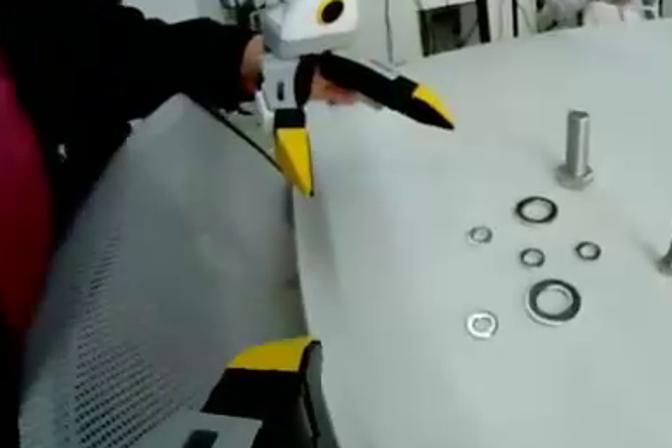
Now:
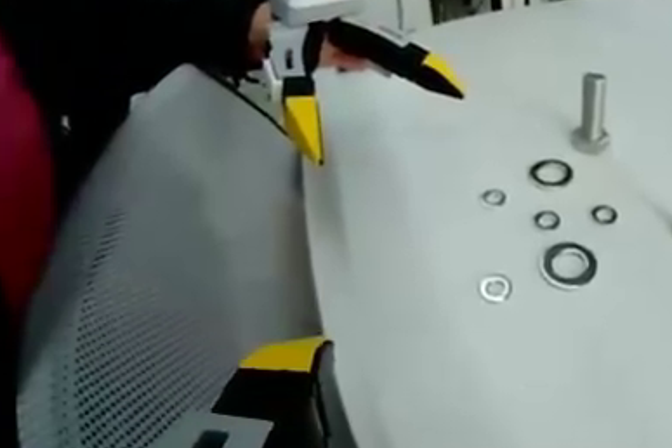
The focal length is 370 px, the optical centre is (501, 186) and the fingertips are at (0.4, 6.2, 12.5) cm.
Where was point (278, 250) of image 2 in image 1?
[270, 284]
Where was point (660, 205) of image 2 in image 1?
[644, 240]
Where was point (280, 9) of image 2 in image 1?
[272, 41]
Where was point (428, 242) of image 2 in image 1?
[416, 278]
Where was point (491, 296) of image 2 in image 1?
[478, 332]
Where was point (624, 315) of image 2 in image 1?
[608, 349]
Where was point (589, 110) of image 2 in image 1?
[574, 147]
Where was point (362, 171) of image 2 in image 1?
[352, 205]
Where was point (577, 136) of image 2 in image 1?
[562, 172]
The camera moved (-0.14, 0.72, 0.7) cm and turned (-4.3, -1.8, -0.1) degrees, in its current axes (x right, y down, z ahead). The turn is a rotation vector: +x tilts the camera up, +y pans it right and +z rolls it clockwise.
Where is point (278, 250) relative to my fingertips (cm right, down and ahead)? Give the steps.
Same point in image 1: (270, 284)
Lens distortion: too large to triangulate
Depth by eye ≈ 25.6 cm
Right of the camera ≈ -17.9 cm
Down from the camera ≈ 5.2 cm
From the fingertips = (right, down, depth) - fingertips = (-17.9, 5.2, 25.6) - (0.4, 6.2, 12.5) = (-18.3, -1.0, 13.1) cm
Would closing now pinch that exact spot? no
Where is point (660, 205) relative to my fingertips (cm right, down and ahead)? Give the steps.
Same point in image 1: (644, 240)
Lens distortion: small
Corrected for the turn = (644, 240) rotated by (4.3, 1.8, 0.1) degrees = (656, 213)
Disparity in y = 213 - 205 = 8 px, too small to triangulate
Depth by eye ≈ 25.6 cm
Right of the camera ≈ 11.8 cm
Down from the camera ≈ 1.4 cm
From the fingertips = (right, down, depth) - fingertips = (11.8, 1.4, 25.6) - (0.4, 6.2, 12.5) = (11.4, -4.8, 13.1) cm
Would closing now pinch that exact spot? no
